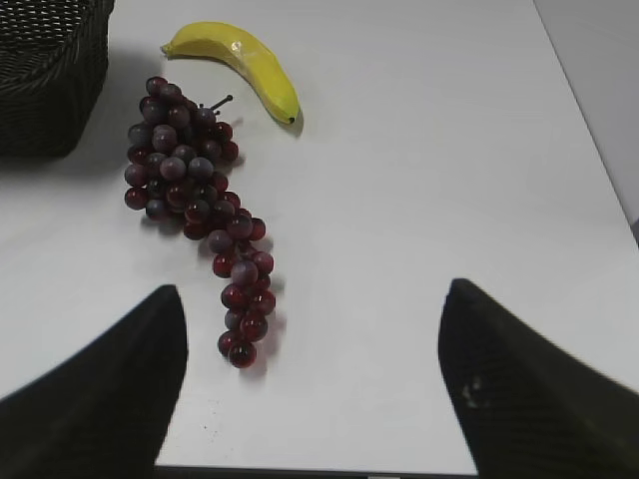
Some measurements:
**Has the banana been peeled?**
No, its skin is on

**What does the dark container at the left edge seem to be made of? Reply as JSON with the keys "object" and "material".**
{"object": "dark container", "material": "woven wicker or wicker-like plastic"}

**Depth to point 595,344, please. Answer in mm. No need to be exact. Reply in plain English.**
The estimated depth of point 595,344 from the camera is 346 millimeters.

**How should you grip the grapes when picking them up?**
Gently, without squeezing them

